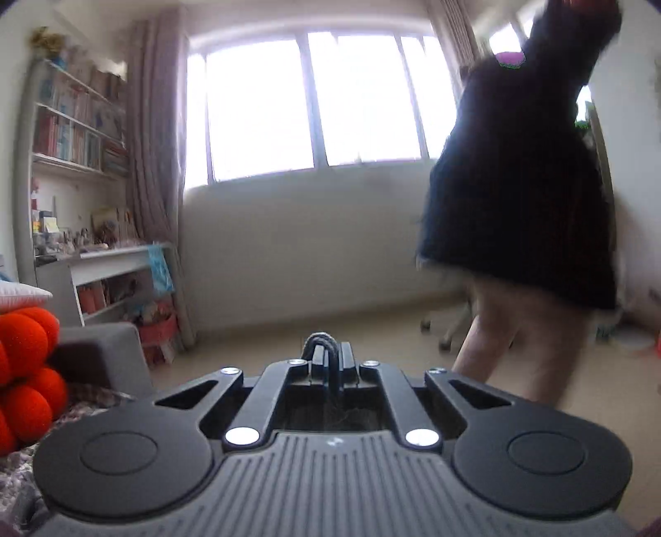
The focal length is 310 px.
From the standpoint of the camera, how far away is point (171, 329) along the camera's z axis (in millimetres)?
1722

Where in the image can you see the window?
(306, 103)

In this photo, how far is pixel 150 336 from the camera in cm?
160.9

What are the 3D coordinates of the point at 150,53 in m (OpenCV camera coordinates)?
(-1.321, -1.601, 1.488)

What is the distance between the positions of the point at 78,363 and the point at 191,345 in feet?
4.78

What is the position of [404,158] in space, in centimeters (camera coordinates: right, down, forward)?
(52.5, -84.6, 208.6)

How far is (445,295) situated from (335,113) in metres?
1.57

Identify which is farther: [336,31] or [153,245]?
[336,31]

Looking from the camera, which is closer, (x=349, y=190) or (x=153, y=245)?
(x=153, y=245)

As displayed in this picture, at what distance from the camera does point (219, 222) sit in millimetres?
1971

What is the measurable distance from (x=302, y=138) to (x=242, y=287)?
111.5 centimetres

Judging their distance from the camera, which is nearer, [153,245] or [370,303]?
[153,245]

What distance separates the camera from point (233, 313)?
2.05 metres

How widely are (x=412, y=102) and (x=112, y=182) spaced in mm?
2273

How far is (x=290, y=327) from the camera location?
2.09 meters

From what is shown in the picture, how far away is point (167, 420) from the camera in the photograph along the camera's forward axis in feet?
0.20

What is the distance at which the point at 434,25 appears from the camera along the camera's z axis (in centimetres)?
182.2

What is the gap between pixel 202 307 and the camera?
2.01 meters
